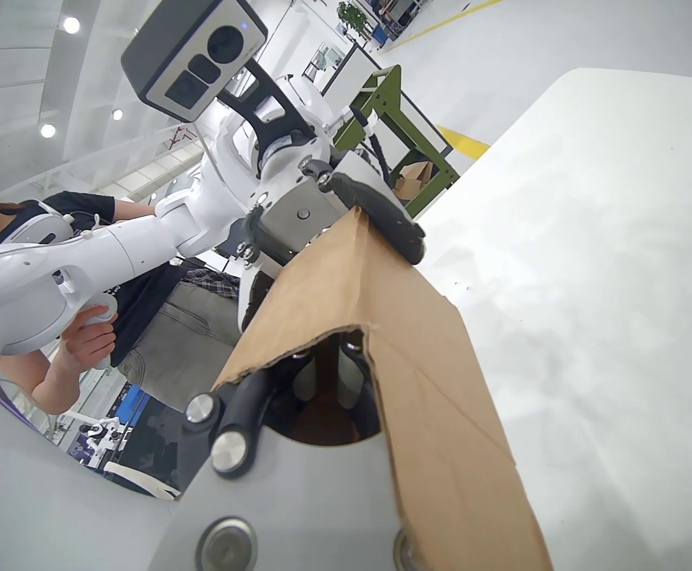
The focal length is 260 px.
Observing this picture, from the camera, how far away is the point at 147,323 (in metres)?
0.51

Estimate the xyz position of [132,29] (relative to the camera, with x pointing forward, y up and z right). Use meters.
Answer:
(3.072, 3.285, -2.864)

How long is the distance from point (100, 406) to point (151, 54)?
464.3 centimetres

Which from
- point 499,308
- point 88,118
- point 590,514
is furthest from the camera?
point 88,118

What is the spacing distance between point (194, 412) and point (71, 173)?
538.1 cm

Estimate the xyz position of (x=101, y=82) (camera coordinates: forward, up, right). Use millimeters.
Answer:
(3142, 2585, -3304)

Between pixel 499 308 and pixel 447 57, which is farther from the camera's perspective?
pixel 447 57

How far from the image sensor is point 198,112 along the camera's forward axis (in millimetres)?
137

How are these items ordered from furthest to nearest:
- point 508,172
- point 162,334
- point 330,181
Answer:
point 162,334 > point 508,172 > point 330,181

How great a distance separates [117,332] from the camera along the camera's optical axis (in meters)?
0.48

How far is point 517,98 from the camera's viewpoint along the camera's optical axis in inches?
46.24

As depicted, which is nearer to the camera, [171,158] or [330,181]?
[330,181]

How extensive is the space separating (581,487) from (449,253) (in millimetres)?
306

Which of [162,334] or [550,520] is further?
[162,334]

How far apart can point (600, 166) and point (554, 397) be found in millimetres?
259

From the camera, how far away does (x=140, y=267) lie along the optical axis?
0.43 meters

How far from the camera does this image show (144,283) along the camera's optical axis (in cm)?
51.8

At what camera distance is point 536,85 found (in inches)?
43.62

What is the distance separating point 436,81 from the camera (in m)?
1.94

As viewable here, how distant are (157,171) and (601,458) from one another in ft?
19.48

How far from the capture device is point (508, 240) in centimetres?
33.1

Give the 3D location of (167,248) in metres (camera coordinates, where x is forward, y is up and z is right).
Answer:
(0.449, 0.042, -0.315)

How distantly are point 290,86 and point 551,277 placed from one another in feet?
1.09
